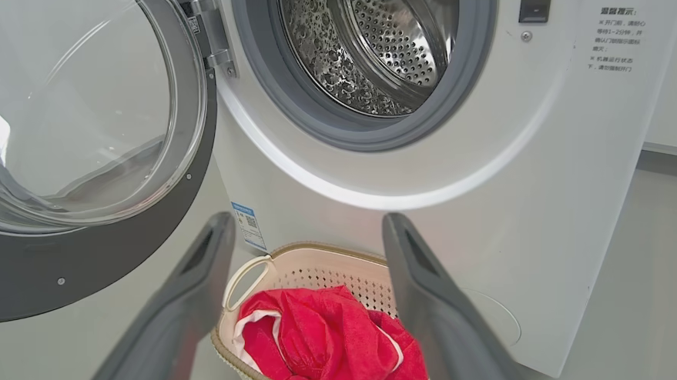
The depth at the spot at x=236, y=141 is 66.4cm.
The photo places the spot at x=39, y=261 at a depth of 37.0cm.
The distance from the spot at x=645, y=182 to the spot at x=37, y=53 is 120.8cm.
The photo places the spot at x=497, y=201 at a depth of 45.9cm.
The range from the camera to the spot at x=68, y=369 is 65.1cm.
